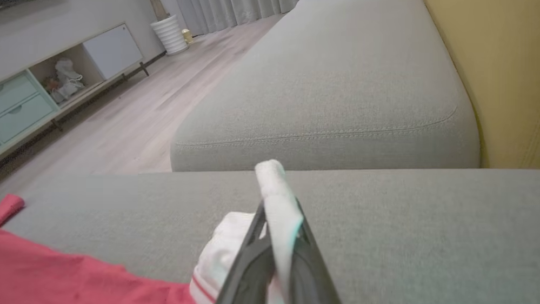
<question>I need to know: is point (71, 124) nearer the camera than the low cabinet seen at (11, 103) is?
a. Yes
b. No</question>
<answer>b</answer>
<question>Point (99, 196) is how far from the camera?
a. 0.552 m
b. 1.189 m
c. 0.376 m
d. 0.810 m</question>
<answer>c</answer>
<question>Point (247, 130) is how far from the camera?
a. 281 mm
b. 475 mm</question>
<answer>b</answer>
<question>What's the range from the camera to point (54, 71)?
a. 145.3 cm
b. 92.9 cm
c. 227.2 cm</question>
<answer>c</answer>
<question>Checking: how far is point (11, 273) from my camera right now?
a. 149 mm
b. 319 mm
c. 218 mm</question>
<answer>c</answer>
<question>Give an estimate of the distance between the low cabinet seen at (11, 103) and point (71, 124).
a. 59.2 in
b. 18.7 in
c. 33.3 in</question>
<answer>b</answer>
